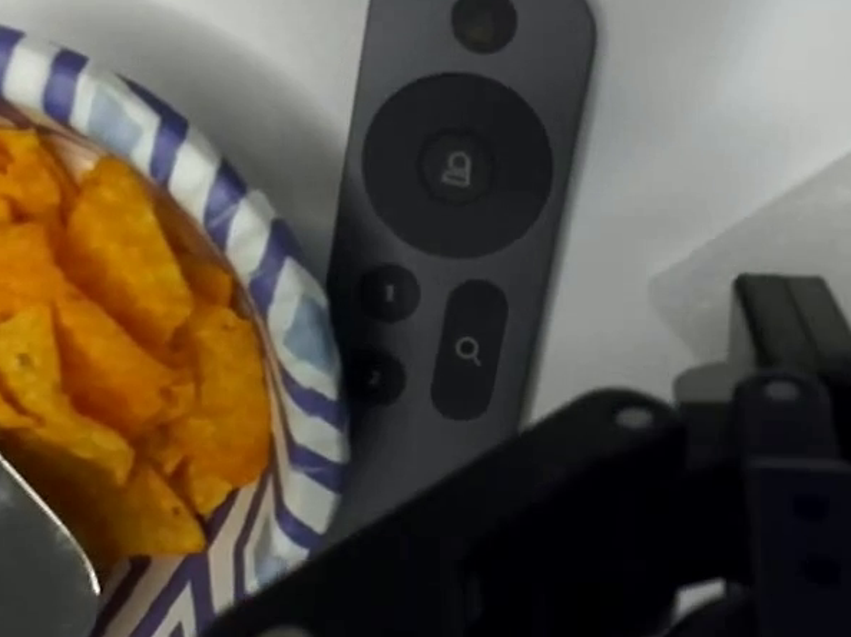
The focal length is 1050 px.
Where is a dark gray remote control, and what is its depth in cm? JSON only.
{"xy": [479, 46], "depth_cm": 21.4}
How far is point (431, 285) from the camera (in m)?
0.226
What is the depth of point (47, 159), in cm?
21.3
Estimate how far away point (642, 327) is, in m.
0.236
